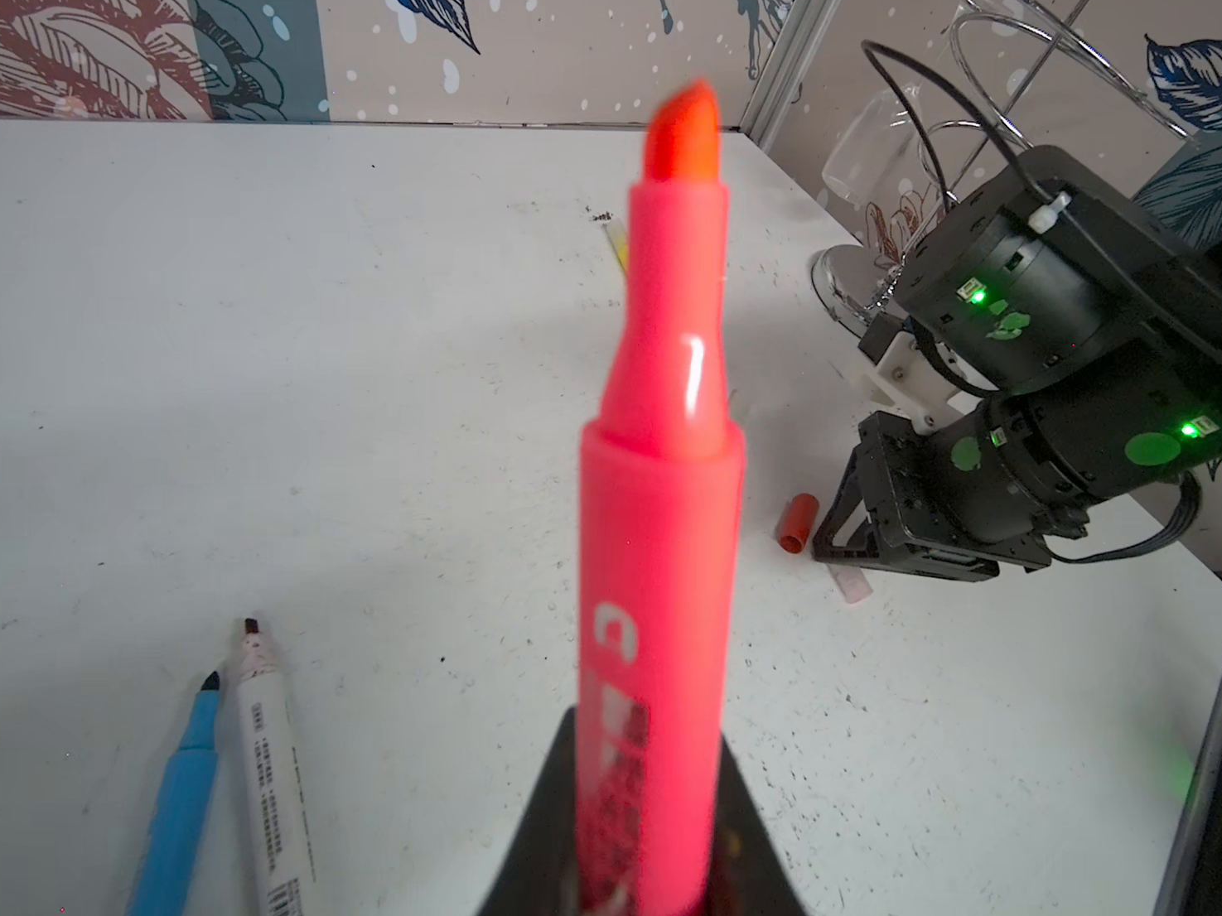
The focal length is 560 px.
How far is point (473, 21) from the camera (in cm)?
52.4
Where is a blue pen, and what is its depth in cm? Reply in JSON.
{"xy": [193, 766], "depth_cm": 19.3}
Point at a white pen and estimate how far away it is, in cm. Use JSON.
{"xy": [287, 880], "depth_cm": 18.1}
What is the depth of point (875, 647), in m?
0.333
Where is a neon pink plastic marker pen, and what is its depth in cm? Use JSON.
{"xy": [663, 773], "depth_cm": 5.4}
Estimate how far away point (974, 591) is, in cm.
38.8
